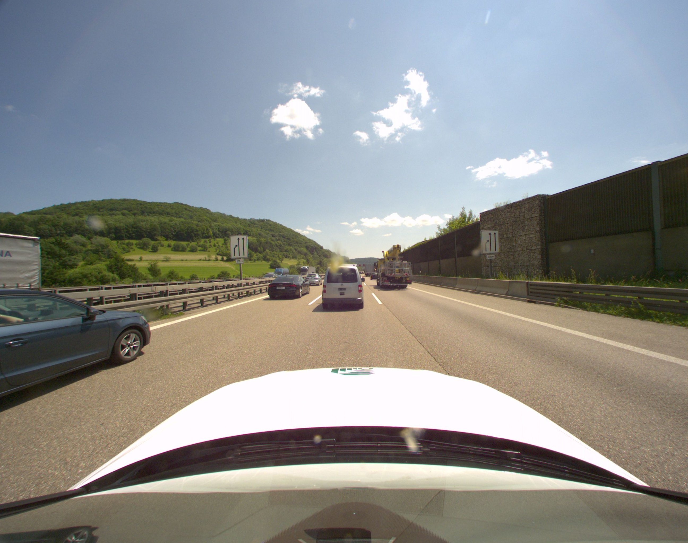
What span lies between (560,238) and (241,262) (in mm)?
20277

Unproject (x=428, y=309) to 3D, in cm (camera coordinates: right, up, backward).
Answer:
(314, -153, -1014)

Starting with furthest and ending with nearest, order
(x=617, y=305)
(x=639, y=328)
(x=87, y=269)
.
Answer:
(x=87, y=269)
(x=617, y=305)
(x=639, y=328)

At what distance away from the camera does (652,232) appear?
11087 mm

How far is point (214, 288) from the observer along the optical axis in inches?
547

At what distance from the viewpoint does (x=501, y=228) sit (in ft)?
62.1

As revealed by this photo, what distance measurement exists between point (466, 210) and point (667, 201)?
22140 mm

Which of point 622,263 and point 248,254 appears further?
point 248,254

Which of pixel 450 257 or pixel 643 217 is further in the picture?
pixel 450 257

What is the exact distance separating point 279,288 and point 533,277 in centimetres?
1461

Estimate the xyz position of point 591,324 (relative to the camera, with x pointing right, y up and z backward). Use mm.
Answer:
(6515, -1435, -6918)

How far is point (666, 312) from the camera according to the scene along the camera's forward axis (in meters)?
7.18

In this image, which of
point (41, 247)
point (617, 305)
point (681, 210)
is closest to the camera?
point (617, 305)

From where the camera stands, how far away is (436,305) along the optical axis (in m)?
11.3

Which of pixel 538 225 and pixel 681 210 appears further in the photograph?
pixel 538 225

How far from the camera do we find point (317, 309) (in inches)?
419

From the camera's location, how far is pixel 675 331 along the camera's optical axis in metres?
5.97

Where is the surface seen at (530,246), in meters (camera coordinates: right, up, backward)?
(11.79, 1.51, -16.66)

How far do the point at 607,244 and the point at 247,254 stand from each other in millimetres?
20639

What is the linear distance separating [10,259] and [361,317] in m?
19.7

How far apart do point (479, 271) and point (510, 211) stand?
5458 mm

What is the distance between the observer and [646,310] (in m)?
7.54

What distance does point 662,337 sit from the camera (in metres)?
5.49
